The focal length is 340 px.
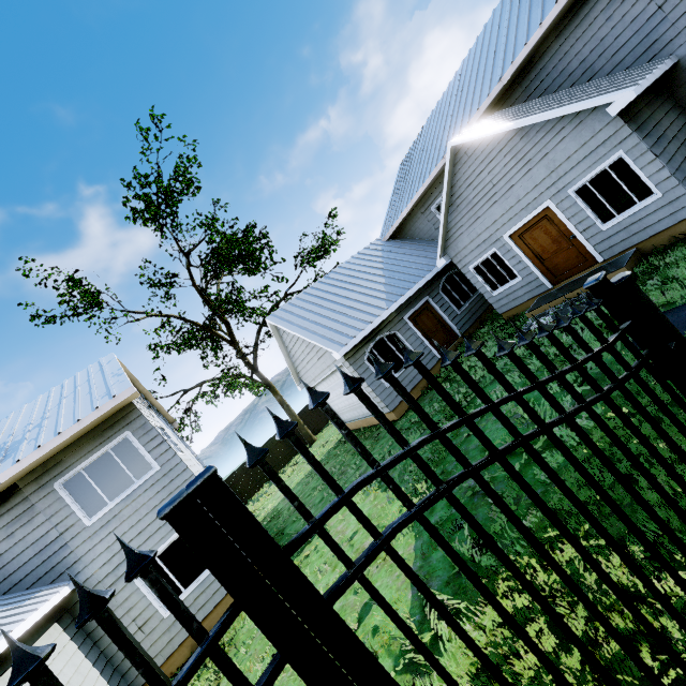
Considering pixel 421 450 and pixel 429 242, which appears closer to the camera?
pixel 421 450

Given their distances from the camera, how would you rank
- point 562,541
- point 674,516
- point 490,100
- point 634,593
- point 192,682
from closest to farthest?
point 634,593 < point 674,516 < point 562,541 < point 192,682 < point 490,100

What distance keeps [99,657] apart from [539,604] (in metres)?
10.7

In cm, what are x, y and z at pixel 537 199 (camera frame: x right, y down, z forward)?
(544, -400, 959)

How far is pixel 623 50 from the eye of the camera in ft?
29.1

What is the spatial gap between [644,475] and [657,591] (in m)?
0.67

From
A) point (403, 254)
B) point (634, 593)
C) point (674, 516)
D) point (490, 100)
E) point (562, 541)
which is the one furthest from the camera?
point (403, 254)

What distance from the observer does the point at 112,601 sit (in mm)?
8375

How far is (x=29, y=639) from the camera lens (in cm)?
664

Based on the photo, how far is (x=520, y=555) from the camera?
4270 mm

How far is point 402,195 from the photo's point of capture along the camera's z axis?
684 inches

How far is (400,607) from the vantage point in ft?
16.0

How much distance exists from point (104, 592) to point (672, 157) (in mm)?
11648

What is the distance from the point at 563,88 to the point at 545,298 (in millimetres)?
6152

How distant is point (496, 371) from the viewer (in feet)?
7.14

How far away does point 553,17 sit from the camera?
8961 mm

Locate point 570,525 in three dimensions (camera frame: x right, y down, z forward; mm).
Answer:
(2690, 2158, 4051)

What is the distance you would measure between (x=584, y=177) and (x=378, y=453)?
9475 millimetres

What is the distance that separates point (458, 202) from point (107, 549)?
14.1m

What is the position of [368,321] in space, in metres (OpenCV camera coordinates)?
(0.95, -0.83, 12.95)

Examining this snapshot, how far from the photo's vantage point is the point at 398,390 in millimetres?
1923

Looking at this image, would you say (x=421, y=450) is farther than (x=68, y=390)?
No

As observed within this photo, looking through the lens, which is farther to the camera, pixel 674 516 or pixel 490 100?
pixel 490 100
